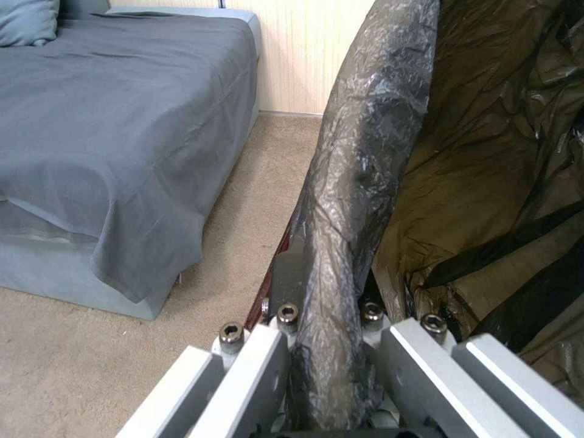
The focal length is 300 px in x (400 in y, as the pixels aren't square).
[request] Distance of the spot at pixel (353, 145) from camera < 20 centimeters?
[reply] Yes
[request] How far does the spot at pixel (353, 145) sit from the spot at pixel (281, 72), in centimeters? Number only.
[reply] 102.9
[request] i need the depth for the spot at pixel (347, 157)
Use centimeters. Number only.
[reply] 12.4
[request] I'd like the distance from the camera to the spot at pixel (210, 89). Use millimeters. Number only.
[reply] 650
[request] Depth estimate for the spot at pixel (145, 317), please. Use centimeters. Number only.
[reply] 62.3
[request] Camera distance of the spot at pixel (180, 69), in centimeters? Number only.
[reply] 65.9
